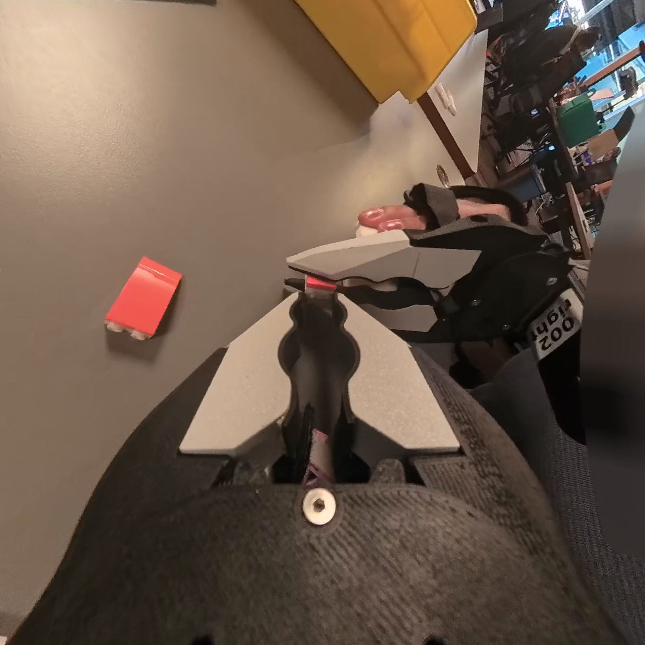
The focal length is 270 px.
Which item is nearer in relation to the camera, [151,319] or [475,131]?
[151,319]

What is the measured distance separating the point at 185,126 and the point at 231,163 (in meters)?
0.027

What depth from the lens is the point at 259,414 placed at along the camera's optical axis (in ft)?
0.235

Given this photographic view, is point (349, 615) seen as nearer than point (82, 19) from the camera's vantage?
Yes

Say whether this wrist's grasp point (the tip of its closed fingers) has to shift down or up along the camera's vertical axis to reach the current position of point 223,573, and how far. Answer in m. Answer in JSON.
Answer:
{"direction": "down", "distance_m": 0.054}

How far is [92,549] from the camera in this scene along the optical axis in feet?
0.156

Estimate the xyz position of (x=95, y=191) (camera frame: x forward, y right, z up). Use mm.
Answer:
(112, -94, 54)

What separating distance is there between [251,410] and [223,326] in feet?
0.235

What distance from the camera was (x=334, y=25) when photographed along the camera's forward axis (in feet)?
0.814

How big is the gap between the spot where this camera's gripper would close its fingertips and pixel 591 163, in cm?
499.8

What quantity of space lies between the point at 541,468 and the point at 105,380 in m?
0.285

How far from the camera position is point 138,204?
0.399 ft

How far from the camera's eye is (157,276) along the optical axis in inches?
4.51

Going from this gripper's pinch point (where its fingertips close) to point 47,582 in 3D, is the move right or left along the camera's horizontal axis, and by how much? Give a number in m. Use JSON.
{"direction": "left", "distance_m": 0.083}

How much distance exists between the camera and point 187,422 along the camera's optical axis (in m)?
0.069

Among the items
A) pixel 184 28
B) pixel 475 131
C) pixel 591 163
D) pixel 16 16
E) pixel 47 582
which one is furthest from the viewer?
pixel 591 163

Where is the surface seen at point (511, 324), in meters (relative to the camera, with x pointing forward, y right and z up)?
(0.184, 0.128, -0.001)

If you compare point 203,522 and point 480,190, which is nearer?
point 203,522

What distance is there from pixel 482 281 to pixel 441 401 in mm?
109

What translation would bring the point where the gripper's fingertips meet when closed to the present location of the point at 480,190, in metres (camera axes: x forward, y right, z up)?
(0.036, 0.110, 0.076)

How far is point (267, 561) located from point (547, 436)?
26.6cm

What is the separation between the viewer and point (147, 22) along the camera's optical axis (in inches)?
5.66

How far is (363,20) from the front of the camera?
24.0cm

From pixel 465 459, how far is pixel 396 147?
1.127 feet

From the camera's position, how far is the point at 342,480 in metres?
0.158

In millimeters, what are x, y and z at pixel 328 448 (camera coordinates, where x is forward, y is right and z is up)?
(157, 3, -73)

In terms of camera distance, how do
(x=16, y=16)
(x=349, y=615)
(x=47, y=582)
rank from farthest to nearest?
(x=16, y=16) > (x=47, y=582) > (x=349, y=615)
